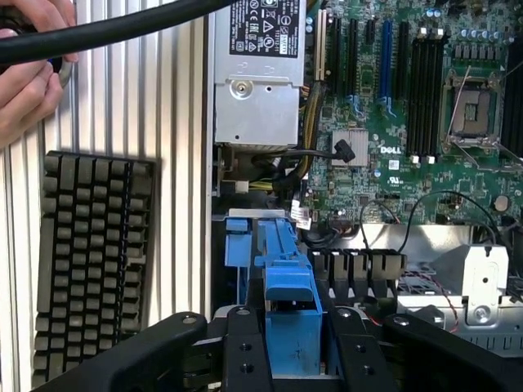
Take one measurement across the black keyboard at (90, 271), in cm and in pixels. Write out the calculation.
Physical size ≈ 12.1 cm
Edge pixels: (39, 268), (144, 276)
Size in pixels = √((144 − 39)² + (276 − 268)²) = 105 px
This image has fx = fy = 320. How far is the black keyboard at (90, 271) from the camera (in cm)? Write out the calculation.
Depth = focal length × physical size / size in pixels = 320 × 12.1 / 105 = 36.9 cm
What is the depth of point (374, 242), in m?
0.429
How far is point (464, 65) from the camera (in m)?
0.395
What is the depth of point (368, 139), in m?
0.397
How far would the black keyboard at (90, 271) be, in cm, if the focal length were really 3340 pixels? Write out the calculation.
Depth = focal length × physical size / size in pixels = 3340 × 12.1 / 105 = 384.9 cm
